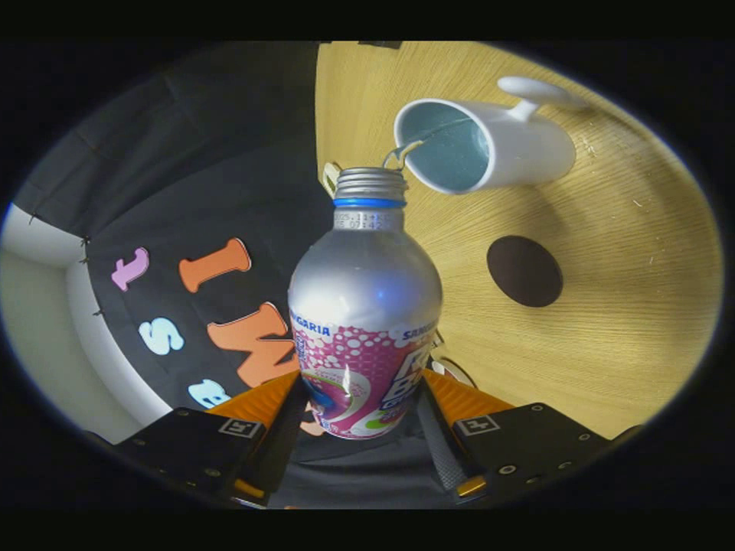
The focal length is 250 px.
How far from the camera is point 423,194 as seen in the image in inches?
10.08

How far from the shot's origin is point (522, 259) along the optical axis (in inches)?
7.02

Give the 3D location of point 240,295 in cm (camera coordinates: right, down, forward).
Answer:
(-35.3, 6.0, 63.5)

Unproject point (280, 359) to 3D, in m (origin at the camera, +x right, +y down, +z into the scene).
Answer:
(-0.259, 0.288, 0.682)

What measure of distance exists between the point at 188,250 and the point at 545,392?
2.735 feet

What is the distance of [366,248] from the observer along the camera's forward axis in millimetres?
84

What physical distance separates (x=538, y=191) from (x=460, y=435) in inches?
6.53

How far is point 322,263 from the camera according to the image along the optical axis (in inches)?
3.35

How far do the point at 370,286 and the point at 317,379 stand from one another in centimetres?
5.6

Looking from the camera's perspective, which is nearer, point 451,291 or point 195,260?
point 451,291

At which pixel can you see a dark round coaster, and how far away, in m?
(524,271), 0.181 m

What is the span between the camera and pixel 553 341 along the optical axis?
17.7cm

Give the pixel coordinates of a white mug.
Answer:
[487,145]

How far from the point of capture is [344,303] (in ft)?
0.259

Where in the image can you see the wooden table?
(621, 252)

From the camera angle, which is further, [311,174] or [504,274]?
[311,174]

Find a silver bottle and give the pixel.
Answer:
[364,306]

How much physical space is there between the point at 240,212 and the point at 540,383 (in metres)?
0.756

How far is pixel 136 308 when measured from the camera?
1.741ft

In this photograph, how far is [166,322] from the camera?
564mm
